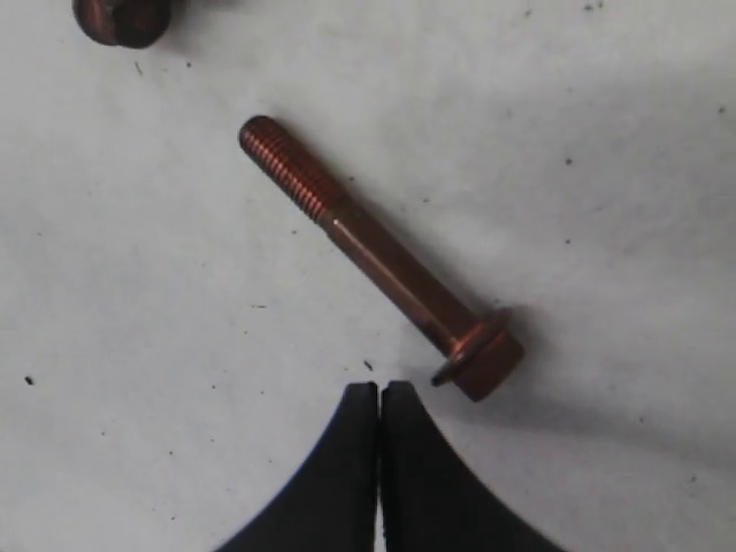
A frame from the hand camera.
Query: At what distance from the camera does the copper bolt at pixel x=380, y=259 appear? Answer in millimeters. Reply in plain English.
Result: Along the camera's viewing axis, the copper bolt at pixel x=380, y=259 is 110 mm out.
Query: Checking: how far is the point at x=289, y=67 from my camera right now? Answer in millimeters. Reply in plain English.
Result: From where the picture was taken, the point at x=289, y=67 is about 117 mm away.
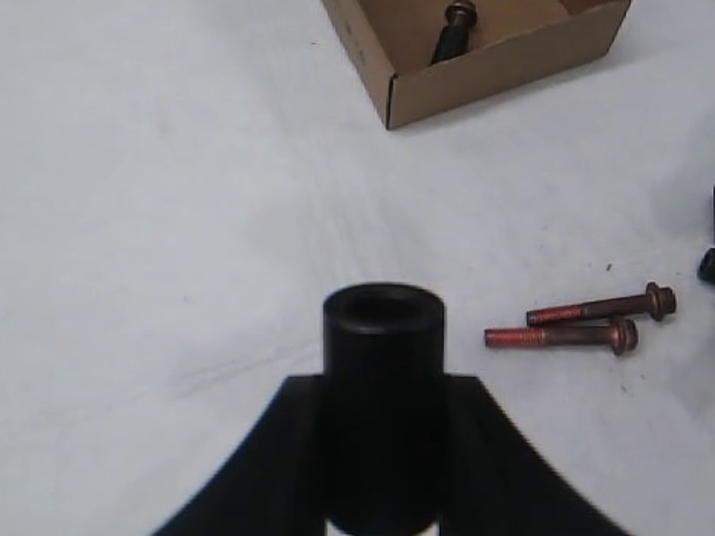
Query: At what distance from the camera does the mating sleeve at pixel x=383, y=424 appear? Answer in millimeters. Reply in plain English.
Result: Along the camera's viewing axis, the mating sleeve at pixel x=383, y=424 is 106 mm out.
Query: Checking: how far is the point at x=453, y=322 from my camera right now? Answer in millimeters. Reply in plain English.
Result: From where the picture was taken, the point at x=453, y=322 is about 376 mm away.
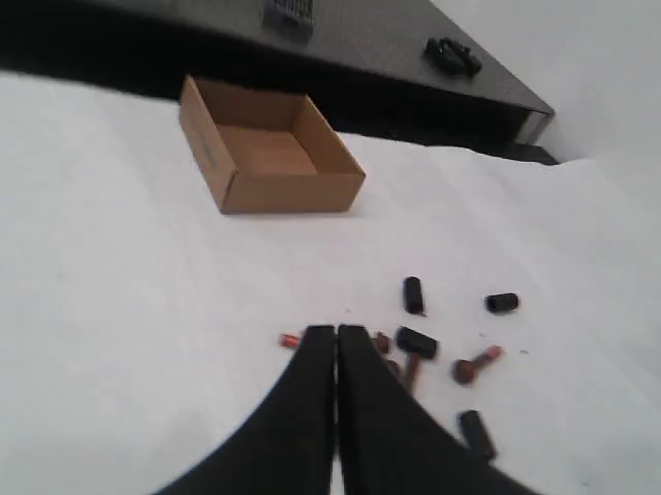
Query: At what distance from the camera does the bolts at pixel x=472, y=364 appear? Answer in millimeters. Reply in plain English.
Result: Along the camera's viewing axis, the bolts at pixel x=472, y=364 is 419 mm out.
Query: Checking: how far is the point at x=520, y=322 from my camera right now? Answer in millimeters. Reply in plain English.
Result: From where the picture was taken, the point at x=520, y=322 is about 506 mm away.
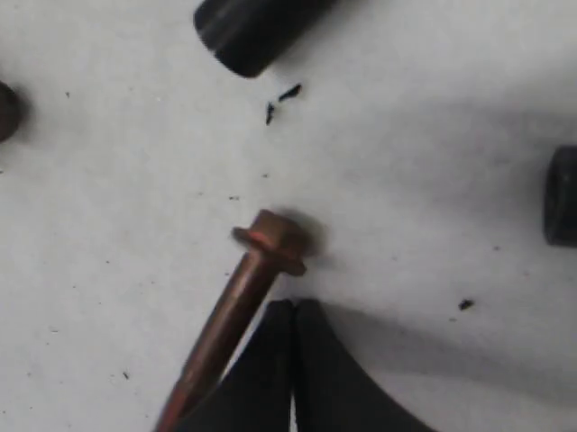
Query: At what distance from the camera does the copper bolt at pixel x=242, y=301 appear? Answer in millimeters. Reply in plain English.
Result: Along the camera's viewing axis, the copper bolt at pixel x=242, y=301 is 105 mm out.
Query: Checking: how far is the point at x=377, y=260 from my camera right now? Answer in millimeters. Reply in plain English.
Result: From where the picture was taken, the point at x=377, y=260 is about 107 mm away.
